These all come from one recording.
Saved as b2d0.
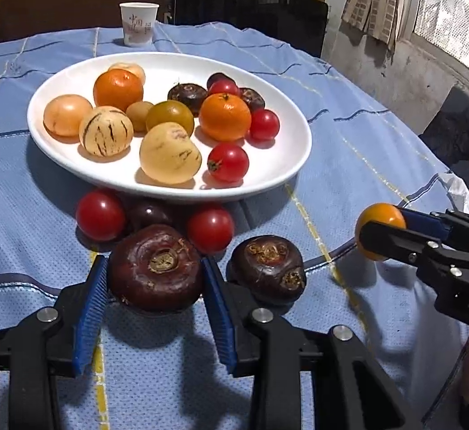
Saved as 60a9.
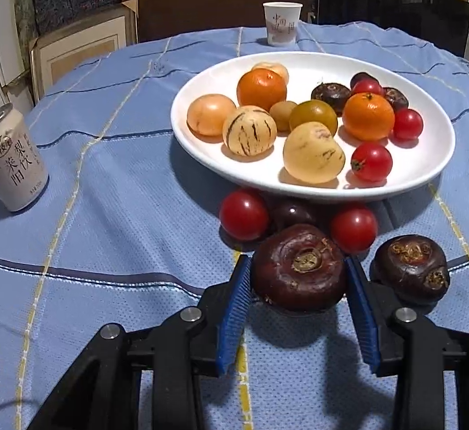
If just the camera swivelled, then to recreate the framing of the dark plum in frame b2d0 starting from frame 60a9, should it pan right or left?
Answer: right
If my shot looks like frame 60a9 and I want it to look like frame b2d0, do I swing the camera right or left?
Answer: right
